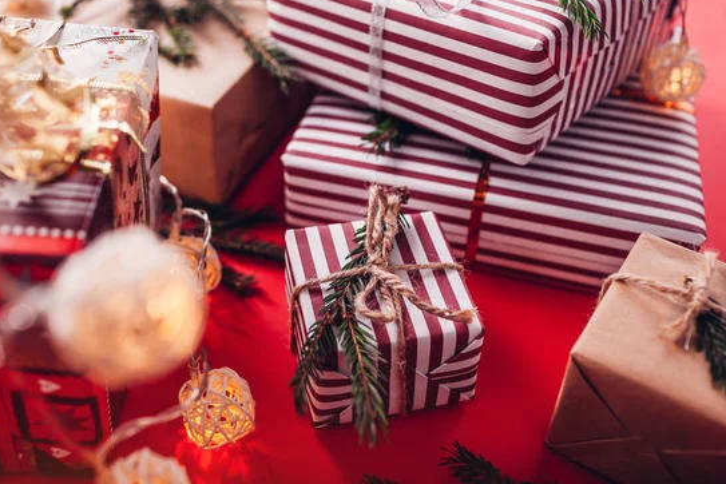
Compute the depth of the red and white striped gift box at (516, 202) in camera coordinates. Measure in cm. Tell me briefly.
Approximately 67.1 cm.
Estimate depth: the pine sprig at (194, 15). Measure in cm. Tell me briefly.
I'd estimate 76.2 cm.
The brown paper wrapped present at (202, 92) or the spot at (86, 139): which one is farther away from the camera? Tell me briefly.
The brown paper wrapped present at (202, 92) is the farther one.
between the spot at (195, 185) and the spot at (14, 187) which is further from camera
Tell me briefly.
The spot at (195, 185) lies farther out.
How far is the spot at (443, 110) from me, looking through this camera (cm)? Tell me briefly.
Estimated at 68.4 cm.
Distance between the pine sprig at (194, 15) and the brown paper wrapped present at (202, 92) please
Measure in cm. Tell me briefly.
It comes to 9.1 cm.
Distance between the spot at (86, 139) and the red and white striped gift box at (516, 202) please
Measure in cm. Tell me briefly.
Roughly 25.2 cm.
